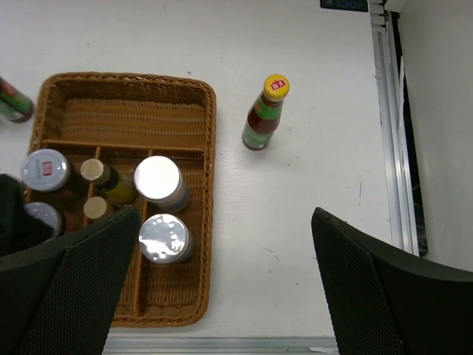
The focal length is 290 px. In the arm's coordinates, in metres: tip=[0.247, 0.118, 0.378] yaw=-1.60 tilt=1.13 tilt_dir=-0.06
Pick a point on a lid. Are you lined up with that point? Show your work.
Lid: pixel (163, 238)
Spot straight below the gripper: (220, 240)
Gap right in the picture ≈ -0.070 m
Gap up in the picture ≈ -0.004 m
Picture right, in the arm's axes = (cos(yaw), sin(yaw)) = (cos(-1.60), sin(-1.60)) = (-0.029, -1.000)
Picture up, in the arm's axes = (-sin(yaw), cos(yaw)) = (1.000, -0.029)
Move = gap right × picture right + gap up × picture up = -0.070 × (-0.029, -1.000) + (-0.004) × (1.000, -0.029) = (-0.002, 0.070) m
Goal = tip + move = (0.247, 0.118) + (-0.002, 0.070) = (0.245, 0.188) m
Length of the move = √((-0.002)² + 0.070²) = 0.070 m
Lined up (within 0.02 m)? 0.070 ≥ 0.02, so no
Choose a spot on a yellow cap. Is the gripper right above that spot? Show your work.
Yellow cap: pixel (276, 84)
Spot straight below the gripper: (220, 240)
Gap right in the picture ≈ 0.067 m
Gap up in the picture ≈ 0.189 m
Picture right, in the arm's axes = (cos(yaw), sin(yaw)) = (cos(-1.60), sin(-1.60)) = (-0.029, -1.000)
Picture up, in the arm's axes = (-sin(yaw), cos(yaw)) = (1.000, -0.029)
Move = gap right × picture right + gap up × picture up = 0.067 × (-0.029, -1.000) + 0.189 × (1.000, -0.029) = (0.187, -0.072) m
Goal = tip + move = (0.247, 0.118) + (0.187, -0.072) = (0.434, 0.046) m
Length of the move = √(0.187² + (-0.072)²) = 0.200 m
Lined up (within 0.02 m)? 0.200 ≥ 0.02, so no
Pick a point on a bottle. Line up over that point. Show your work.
Bottle: pixel (261, 125)
Spot straight below the gripper: (220, 240)
Gap right in the picture ≈ 0.059 m
Gap up in the picture ≈ 0.170 m
Picture right, in the arm's axes = (cos(yaw), sin(yaw)) = (cos(-1.60), sin(-1.60)) = (-0.029, -1.000)
Picture up, in the arm's axes = (-sin(yaw), cos(yaw)) = (1.000, -0.029)
Move = gap right × picture right + gap up × picture up = 0.059 × (-0.029, -1.000) + 0.170 × (1.000, -0.029) = (0.168, -0.064) m
Goal = tip + move = (0.247, 0.118) + (0.168, -0.064) = (0.415, 0.054) m
Length of the move = √(0.168² + (-0.064)²) = 0.180 m
Lined up to begin with (within 0.02 m)? 0.180 ≥ 0.02, so no
